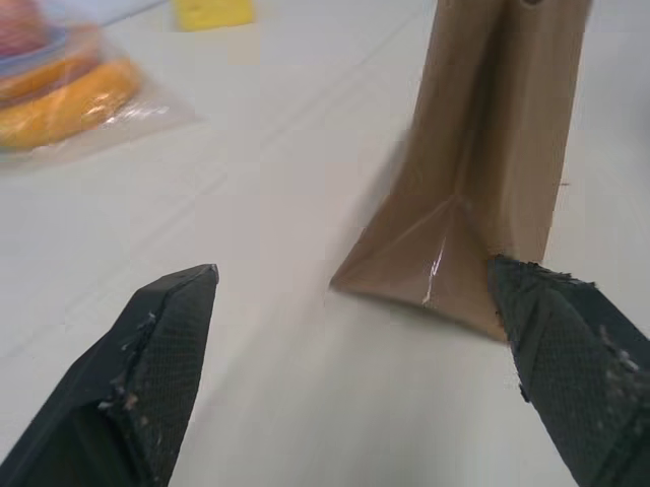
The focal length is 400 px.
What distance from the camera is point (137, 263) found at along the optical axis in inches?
9.33

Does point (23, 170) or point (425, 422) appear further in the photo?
point (23, 170)

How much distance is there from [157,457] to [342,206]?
0.210m

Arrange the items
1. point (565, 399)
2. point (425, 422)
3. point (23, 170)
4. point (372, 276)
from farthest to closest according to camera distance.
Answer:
1. point (23, 170)
2. point (372, 276)
3. point (425, 422)
4. point (565, 399)

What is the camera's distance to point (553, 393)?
0.247 feet

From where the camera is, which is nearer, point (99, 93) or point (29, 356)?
point (29, 356)

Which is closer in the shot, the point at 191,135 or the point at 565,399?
the point at 565,399

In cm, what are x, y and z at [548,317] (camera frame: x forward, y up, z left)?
(7.6, -1.4, -4.3)

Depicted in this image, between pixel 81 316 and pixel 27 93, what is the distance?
0.231 metres

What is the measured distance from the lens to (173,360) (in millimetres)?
73

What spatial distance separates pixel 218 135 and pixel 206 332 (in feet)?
0.892

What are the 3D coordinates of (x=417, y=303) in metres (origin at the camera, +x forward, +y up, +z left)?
(0.186, -0.027, -0.044)

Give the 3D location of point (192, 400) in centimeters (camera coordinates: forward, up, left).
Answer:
(8.3, -3.2, 2.7)

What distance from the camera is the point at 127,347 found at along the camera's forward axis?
0.209ft

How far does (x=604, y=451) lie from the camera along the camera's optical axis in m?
0.062

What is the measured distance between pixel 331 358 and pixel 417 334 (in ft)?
0.139

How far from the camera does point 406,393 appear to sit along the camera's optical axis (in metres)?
0.167

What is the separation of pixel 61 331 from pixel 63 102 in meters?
0.227

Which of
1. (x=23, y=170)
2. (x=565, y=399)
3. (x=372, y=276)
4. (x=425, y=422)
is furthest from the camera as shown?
(x=23, y=170)

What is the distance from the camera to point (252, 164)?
0.303m

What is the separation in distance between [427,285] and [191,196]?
179 millimetres

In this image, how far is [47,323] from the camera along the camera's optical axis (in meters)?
0.208

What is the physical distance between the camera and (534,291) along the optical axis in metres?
0.081
